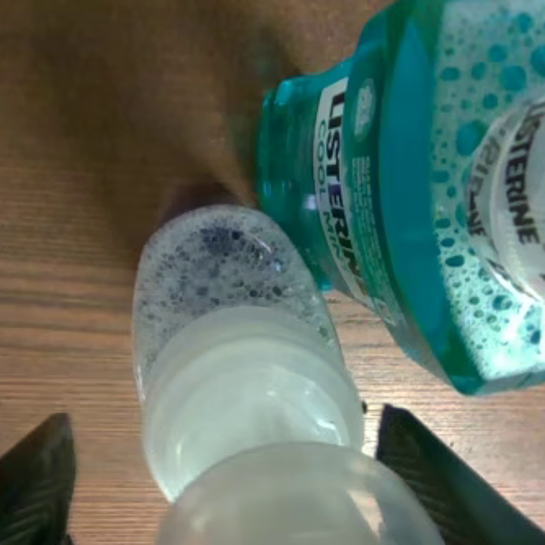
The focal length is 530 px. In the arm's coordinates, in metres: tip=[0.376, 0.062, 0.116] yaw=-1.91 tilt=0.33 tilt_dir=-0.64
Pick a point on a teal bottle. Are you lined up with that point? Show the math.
Teal bottle: at (376, 126)
Where the gripper would land: (177, 300)
Error right in the picture ≈ 0.031 m
Error up in the picture ≈ 0.057 m
Picture right, in the arm's axes = (cos(yaw), sin(yaw)) = (cos(-1.91), sin(-1.91)) = (-0.333, -0.943)
Picture up, in the arm's axes = (-sin(yaw), cos(yaw)) = (0.943, -0.333)
Move = error right × picture right + error up × picture up = 0.031 × (-0.333, -0.943) + 0.057 × (0.943, -0.333) = (0.043, -0.048) m
Target = tip + move = (0.376, 0.062) + (0.043, -0.048) = (0.419, 0.014) m
Distance to move = √(0.043² + (-0.048)²) = 0.064 m
Lined up (within 0.02 m)? 0.064 ≥ 0.02, so no
